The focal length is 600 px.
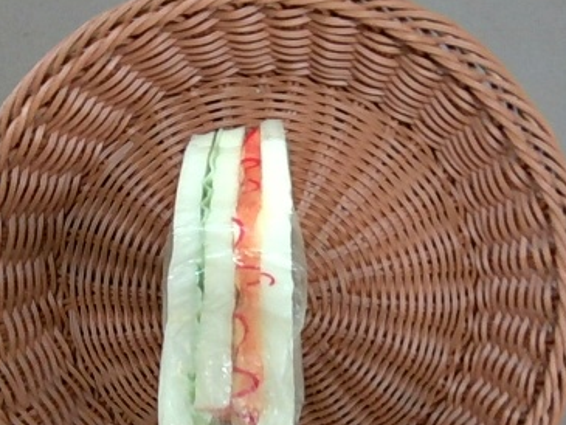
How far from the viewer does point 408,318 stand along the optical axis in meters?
0.310

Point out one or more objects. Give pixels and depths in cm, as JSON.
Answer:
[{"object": "light basket", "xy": [459, 253], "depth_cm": 31.0}]

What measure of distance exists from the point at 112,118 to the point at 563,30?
9.00 inches

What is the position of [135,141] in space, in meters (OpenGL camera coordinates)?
(-0.074, 0.035, -0.305)

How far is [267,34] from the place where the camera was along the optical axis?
279mm

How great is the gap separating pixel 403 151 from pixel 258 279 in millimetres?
118

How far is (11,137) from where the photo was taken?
260 millimetres

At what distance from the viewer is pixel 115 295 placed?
0.310 m

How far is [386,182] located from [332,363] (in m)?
0.098

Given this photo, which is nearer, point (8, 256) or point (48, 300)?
point (8, 256)

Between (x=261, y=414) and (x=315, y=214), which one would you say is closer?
(x=261, y=414)

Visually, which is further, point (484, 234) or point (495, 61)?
point (484, 234)

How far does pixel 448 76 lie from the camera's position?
26.7 cm

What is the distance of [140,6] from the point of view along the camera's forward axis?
25.5 cm

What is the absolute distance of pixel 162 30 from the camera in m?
0.266

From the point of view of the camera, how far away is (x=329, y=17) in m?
0.264

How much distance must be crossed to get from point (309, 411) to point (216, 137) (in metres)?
0.153

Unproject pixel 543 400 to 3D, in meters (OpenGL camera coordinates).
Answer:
(0.119, -0.086, -0.269)
